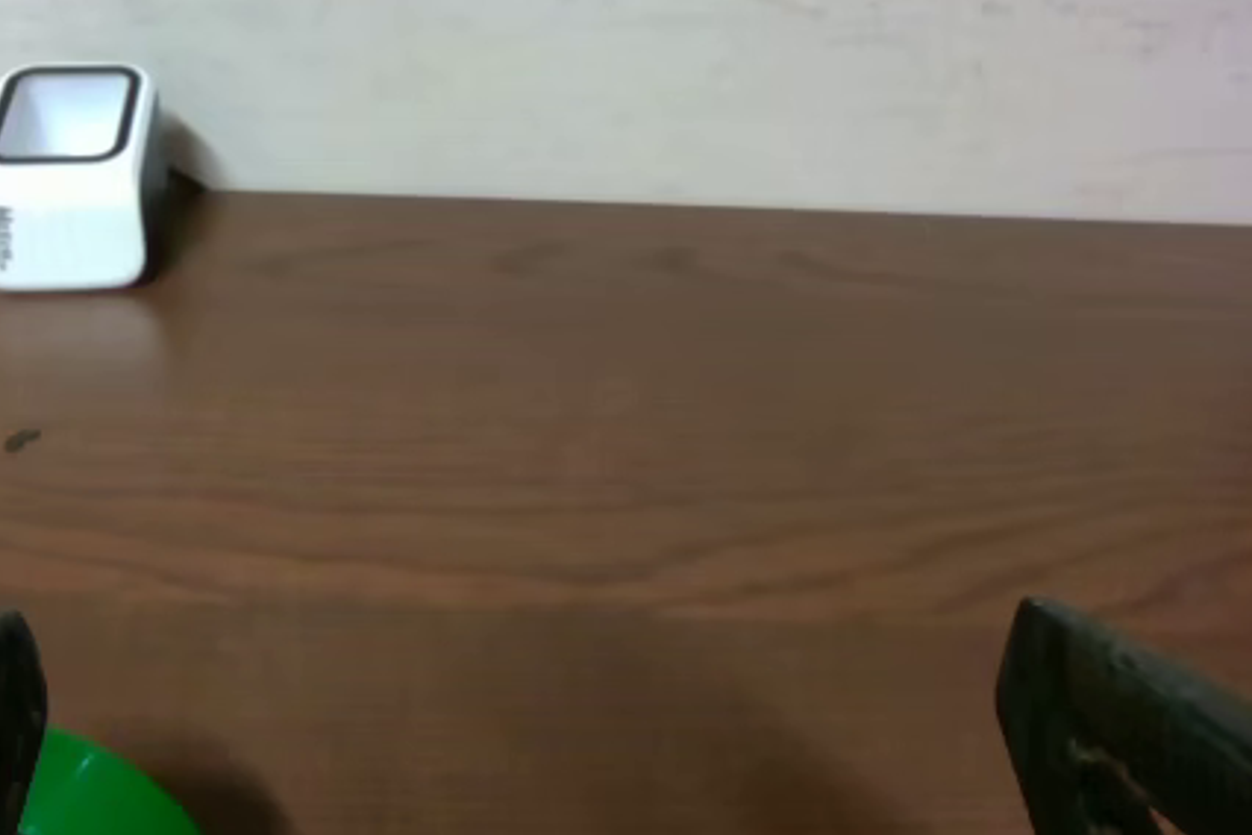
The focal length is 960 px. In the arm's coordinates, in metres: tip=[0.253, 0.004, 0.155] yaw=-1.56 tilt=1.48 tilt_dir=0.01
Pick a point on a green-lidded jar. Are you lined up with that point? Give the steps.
Green-lidded jar: pixel (104, 821)
Spot straight below the gripper: below the picture
Error right in the picture ≈ -0.079 m
Error up in the picture ≈ 0.053 m
Picture right, in the arm's axes = (cos(yaw), sin(yaw)) = (cos(-1.56), sin(-1.56)) = (0.011, -1.000)
Picture up, in the arm's axes = (-sin(yaw), cos(yaw)) = (1.000, 0.011)
Move = error right · picture right + error up · picture up = -0.079 · (0.011, -1.000) + 0.053 · (1.000, 0.011) = (0.052, 0.080) m
Goal = tip + move = (0.253, 0.004) + (0.052, 0.080) = (0.305, 0.084) m
Distance to move = √(0.052² + 0.080²) = 0.095 m
Lined up (within 0.02 m)? 0.095 ≥ 0.02, so no
